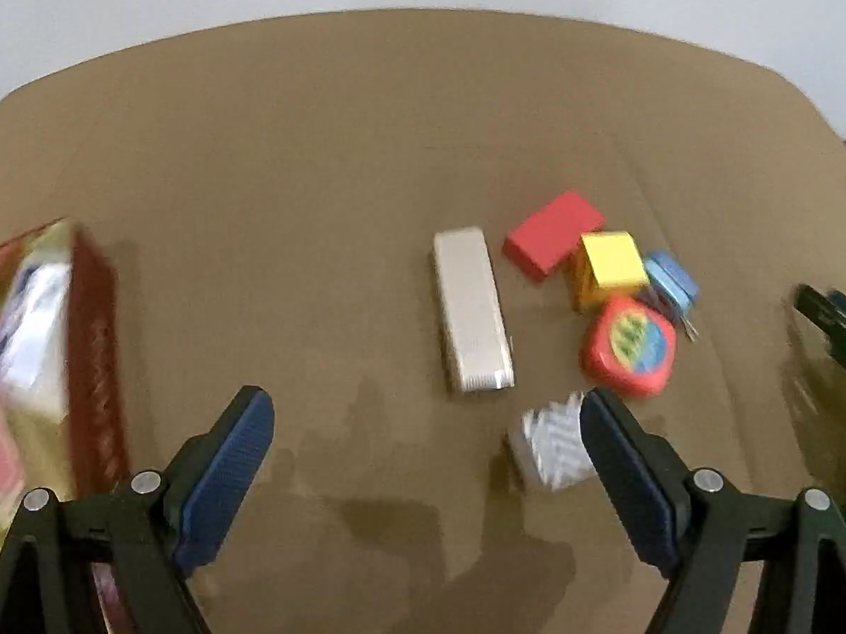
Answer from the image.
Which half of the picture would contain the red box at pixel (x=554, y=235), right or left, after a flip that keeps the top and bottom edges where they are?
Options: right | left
left
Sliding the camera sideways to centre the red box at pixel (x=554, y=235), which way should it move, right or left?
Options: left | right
right
